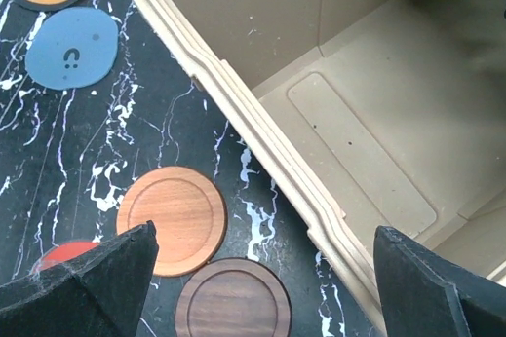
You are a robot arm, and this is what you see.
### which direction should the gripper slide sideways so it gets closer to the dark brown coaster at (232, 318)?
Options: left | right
left

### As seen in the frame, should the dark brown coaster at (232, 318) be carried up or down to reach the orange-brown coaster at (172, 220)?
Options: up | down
up

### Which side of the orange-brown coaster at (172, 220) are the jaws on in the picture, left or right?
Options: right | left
right

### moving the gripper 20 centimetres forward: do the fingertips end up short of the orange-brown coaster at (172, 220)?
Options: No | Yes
No

